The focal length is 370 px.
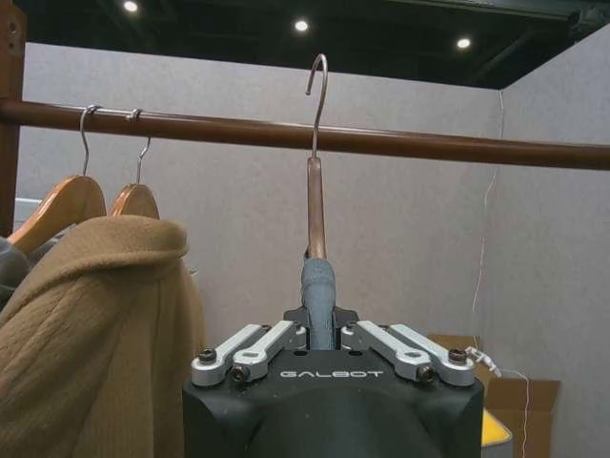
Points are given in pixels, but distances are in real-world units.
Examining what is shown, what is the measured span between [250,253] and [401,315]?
3.016 ft

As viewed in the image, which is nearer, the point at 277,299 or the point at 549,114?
the point at 549,114

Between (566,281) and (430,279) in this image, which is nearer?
(566,281)

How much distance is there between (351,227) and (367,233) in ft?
0.32

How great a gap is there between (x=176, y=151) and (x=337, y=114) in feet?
2.96

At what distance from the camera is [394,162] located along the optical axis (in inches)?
81.73

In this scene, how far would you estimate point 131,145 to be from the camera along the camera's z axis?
6.549ft

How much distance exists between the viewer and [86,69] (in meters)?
2.00

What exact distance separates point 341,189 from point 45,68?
1731 mm

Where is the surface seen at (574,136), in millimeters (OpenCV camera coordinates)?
(869, -301, 1180)

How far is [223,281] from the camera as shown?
80.76 inches

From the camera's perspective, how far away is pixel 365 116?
6.801ft

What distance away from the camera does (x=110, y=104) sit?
2001mm

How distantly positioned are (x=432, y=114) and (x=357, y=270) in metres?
0.94

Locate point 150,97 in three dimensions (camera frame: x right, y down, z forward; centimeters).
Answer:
(-81.9, -72.7, 201.8)

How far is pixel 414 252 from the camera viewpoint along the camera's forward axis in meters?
2.10

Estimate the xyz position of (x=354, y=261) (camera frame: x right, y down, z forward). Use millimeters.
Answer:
(297, 170, 2099)

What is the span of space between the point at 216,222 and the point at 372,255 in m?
0.88

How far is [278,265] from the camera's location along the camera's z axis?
81.67 inches

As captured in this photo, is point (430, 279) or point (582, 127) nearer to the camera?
point (582, 127)

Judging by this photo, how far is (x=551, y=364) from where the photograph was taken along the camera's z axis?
4.026ft
